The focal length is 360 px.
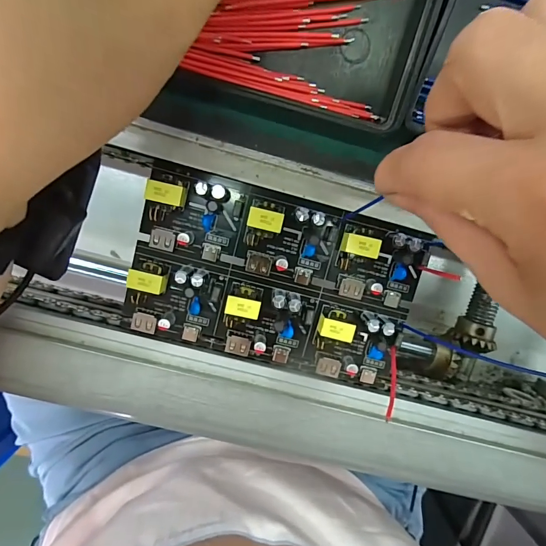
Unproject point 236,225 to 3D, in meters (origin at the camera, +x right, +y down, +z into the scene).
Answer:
(-0.019, -0.026, 0.196)

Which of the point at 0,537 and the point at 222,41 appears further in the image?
the point at 0,537

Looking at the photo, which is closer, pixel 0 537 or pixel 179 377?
pixel 179 377

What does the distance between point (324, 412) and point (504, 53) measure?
0.573 feet

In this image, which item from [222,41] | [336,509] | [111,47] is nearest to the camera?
[111,47]

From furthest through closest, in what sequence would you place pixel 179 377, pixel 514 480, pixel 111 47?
pixel 514 480, pixel 179 377, pixel 111 47

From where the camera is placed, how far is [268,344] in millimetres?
206

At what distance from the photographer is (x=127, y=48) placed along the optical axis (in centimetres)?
8.8

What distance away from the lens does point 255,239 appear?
0.197 meters

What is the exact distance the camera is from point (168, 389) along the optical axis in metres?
0.195

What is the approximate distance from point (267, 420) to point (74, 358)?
0.109m

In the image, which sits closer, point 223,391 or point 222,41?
point 222,41

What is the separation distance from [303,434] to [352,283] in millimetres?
88

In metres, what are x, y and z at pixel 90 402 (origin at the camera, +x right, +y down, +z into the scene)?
(-0.098, 0.070, 0.196)

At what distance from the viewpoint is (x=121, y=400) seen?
195 mm

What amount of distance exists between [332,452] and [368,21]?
0.217 meters

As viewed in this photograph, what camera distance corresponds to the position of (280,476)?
0.926 feet

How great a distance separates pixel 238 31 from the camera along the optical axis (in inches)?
6.18

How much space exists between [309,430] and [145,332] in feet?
0.346

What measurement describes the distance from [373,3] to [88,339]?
21.1cm

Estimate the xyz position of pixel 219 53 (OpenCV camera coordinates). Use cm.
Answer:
(-2.3, -9.5, 15.7)

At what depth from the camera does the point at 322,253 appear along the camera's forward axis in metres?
0.200

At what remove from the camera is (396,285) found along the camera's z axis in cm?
20.3
